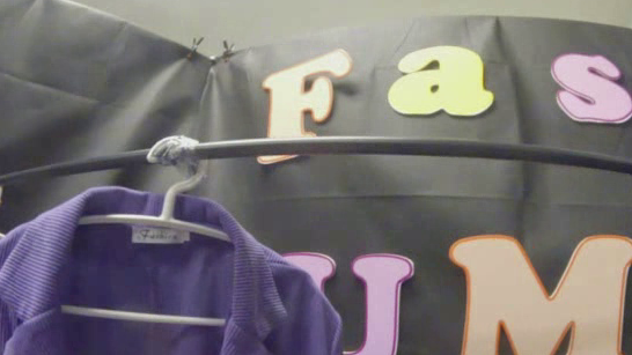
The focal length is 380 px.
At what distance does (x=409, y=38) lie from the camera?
2.969 feet

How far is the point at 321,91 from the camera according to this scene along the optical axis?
3.051 feet

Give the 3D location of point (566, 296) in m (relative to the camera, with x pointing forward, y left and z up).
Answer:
(0.489, -0.427, -0.205)

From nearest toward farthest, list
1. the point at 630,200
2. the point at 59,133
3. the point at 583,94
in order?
the point at 630,200 → the point at 583,94 → the point at 59,133

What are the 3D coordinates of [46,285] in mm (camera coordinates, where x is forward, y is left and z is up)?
(219, 212, -75)

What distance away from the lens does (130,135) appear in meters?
0.88

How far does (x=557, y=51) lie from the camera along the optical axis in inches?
27.94

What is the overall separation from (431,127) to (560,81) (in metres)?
0.34

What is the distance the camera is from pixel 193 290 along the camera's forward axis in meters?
0.33

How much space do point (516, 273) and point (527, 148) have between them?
360 mm

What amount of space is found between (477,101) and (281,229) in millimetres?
538

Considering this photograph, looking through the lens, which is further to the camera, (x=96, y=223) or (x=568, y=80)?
(x=568, y=80)

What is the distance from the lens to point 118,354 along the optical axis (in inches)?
10.44

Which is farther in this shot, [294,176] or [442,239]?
[294,176]

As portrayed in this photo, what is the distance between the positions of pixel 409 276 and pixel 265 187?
425 millimetres

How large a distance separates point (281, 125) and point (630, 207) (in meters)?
0.81

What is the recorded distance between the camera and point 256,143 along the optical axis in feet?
1.11

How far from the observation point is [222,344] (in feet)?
0.99

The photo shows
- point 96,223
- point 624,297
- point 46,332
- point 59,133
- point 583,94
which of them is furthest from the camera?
point 59,133

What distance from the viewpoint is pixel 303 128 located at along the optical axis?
2.965 feet

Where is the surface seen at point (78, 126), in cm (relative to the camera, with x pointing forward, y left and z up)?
(76.5, 57.6, 18.3)

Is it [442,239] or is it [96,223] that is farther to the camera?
[442,239]

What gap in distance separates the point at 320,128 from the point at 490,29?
536 mm
